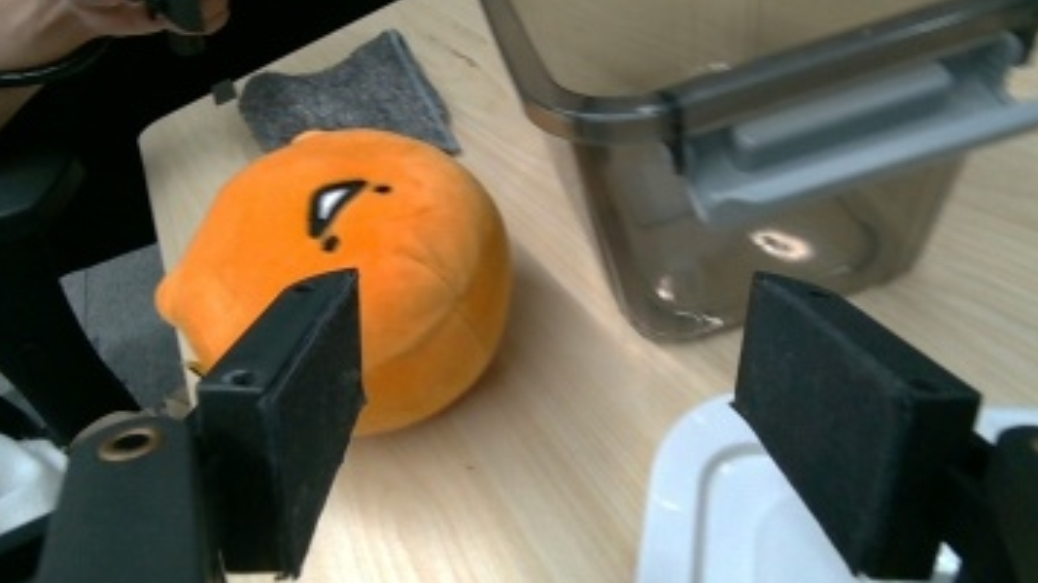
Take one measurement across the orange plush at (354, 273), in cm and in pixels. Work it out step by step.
Real size ≈ 12.4 cm
Opposite edges: (206, 216), (502, 331)
Apparent size = sqrt((502 - 206)^2 + (331 - 216)^2) = 318 px
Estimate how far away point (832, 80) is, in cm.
16.2
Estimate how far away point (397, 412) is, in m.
0.225
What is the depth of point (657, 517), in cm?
20.5
